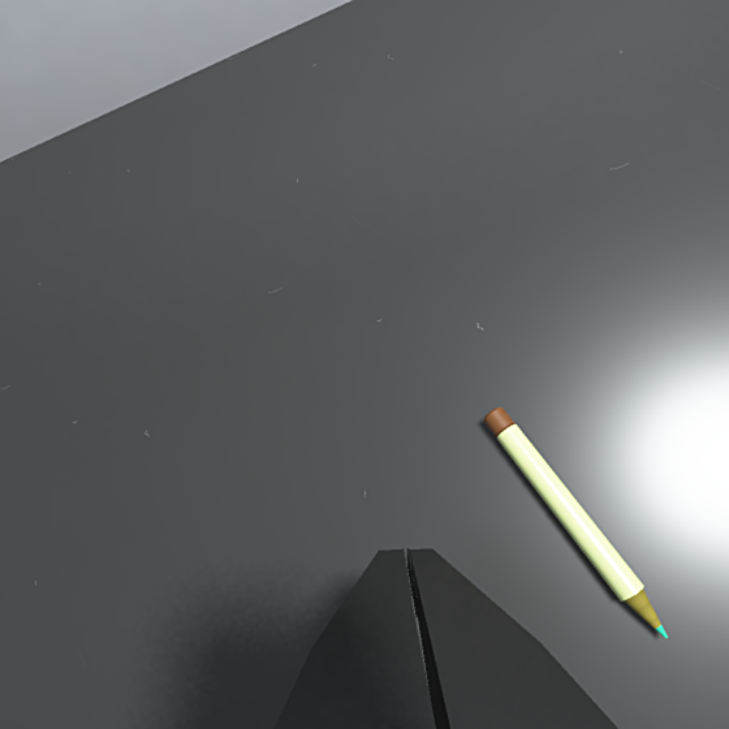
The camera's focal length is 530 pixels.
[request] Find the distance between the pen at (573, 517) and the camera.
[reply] around 216mm
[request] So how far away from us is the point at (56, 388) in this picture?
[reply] around 327mm
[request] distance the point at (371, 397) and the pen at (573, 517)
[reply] around 106mm
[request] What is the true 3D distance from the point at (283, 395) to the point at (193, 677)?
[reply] around 139mm
